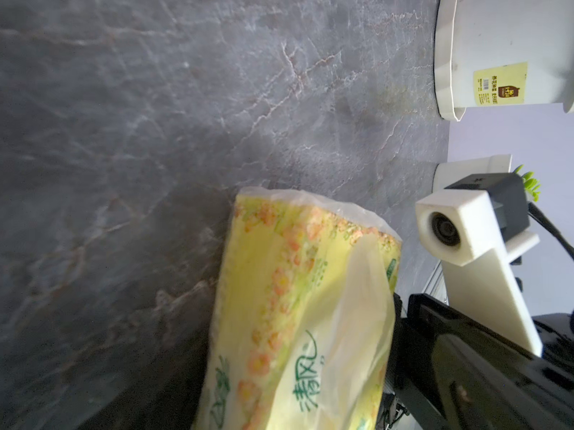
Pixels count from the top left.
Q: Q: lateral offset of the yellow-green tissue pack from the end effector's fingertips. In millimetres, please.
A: Left: 8 mm
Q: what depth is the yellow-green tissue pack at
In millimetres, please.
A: Approximately 78 mm
